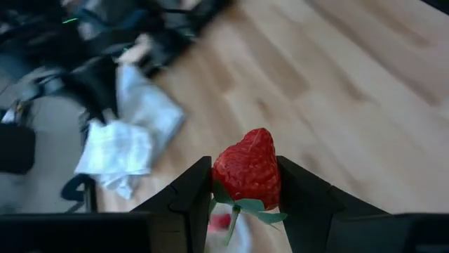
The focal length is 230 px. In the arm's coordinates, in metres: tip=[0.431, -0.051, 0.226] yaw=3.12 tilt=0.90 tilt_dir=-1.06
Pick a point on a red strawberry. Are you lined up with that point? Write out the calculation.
Red strawberry: pixel (245, 171)
Going straight down, the gripper lands at: (247, 168)
Error right in the picture ≈ 0.009 m
Error up in the picture ≈ -0.005 m
Picture right, in the arm's axes = (cos(yaw), sin(yaw)) = (cos(3.12), sin(3.12)) = (-1.000, 0.022)
Picture up, in the arm's axes = (-sin(yaw), cos(yaw)) = (-0.022, -1.000)
Move = error right × picture right + error up × picture up = 0.009 × (-1.000, 0.022) + (-0.005) × (-0.022, -1.000) = (-0.009, 0.005) m
Target = tip + move = (0.431, -0.051) + (-0.009, 0.005) = (0.422, -0.046) m
Distance to move = √((-0.009)² + 0.005²) = 0.010 m
Lined up (within 0.02 m)? 0.010 < 0.02, so yes
